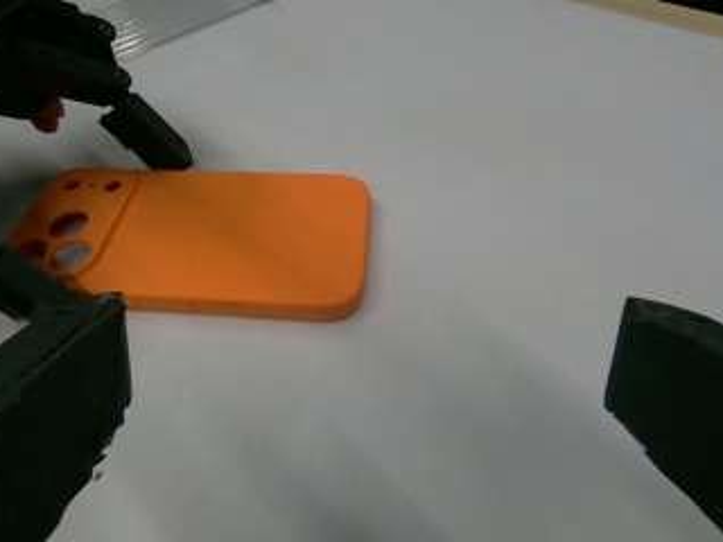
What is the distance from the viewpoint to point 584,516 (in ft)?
0.47

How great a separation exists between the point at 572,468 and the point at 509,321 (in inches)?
2.13

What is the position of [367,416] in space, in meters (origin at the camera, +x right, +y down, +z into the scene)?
(0.001, 0.047, 0.161)

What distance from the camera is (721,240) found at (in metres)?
0.21

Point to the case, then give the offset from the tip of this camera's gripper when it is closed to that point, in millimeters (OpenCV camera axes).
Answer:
(213, 242), offset (-59, -18, 83)

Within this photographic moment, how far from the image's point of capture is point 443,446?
15.5 centimetres

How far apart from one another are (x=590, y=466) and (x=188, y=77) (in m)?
0.30

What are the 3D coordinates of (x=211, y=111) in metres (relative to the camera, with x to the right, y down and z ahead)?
(-0.088, -0.093, 0.281)

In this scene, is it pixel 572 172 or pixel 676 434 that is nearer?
pixel 676 434

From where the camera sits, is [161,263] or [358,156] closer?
[161,263]

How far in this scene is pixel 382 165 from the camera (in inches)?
9.70

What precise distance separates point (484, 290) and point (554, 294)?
0.03m

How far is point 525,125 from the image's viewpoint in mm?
269

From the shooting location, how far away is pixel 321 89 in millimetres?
295

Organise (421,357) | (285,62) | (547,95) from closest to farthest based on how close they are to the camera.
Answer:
(421,357)
(547,95)
(285,62)

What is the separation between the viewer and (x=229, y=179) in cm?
22.2

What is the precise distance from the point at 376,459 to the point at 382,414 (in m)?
0.01

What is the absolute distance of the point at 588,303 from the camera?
0.19 m
